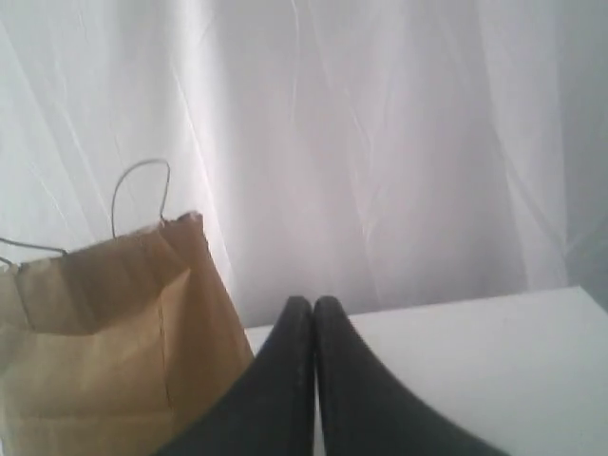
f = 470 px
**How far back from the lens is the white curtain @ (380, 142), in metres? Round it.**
0.76

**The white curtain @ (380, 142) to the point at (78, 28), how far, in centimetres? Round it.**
53

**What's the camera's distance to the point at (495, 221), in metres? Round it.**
0.77

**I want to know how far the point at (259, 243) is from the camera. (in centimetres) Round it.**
83

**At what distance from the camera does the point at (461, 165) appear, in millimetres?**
755

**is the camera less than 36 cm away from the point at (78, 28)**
no

